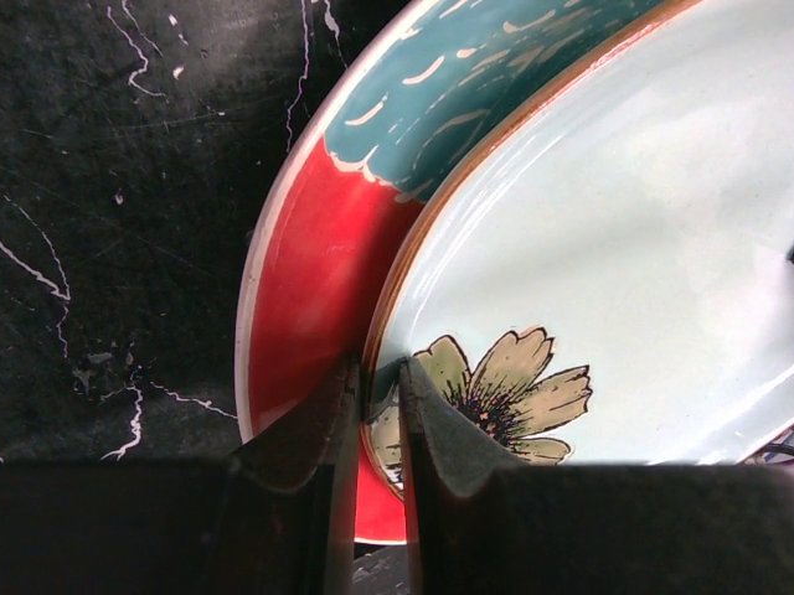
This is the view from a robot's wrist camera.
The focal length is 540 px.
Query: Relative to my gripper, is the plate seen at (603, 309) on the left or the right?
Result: right
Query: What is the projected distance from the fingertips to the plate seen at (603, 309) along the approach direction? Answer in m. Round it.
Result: 0.03 m
